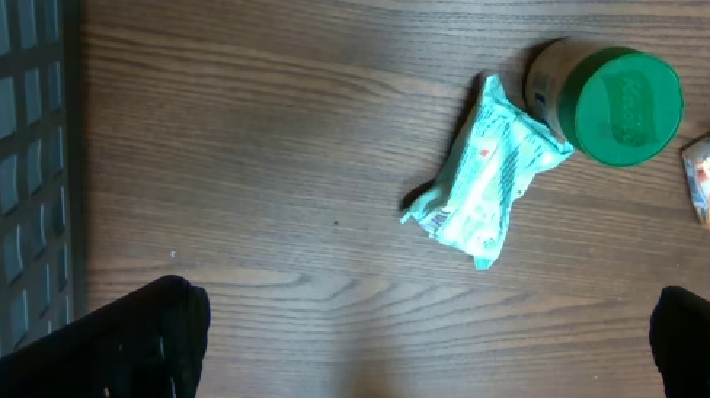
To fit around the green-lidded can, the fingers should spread 5.9 centimeters.
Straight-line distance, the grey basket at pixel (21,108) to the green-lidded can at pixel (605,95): 28.7 centimeters.
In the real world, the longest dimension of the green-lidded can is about 9.5 centimeters.
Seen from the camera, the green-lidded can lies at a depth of 25.4 centimeters.
